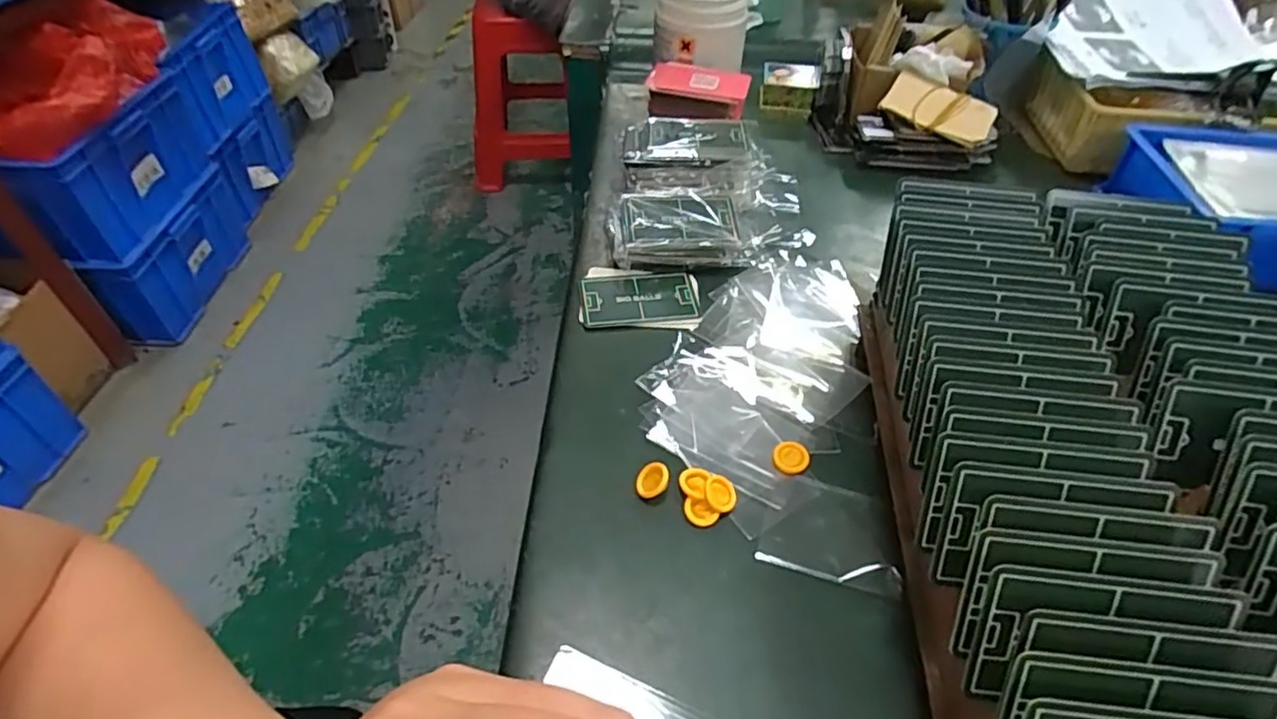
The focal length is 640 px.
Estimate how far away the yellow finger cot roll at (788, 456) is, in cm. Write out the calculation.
Edges: (771, 458), (810, 458)
Real size ≈ 2.3 cm
Apparent size = 810 − 771 = 39 px
Depth = focal length × real size ÷ apparent size = 640 × 2.3 ÷ 39 = 37.7 cm
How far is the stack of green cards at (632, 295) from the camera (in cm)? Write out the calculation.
Edges: (580, 297), (699, 299)
Real size ≈ 8.8 cm
Apparent size = √((699 − 580)² + (299 − 297)²) = 119 px
Depth = focal length × real size ÷ apparent size = 640 × 8.8 ÷ 119 = 47.3 cm
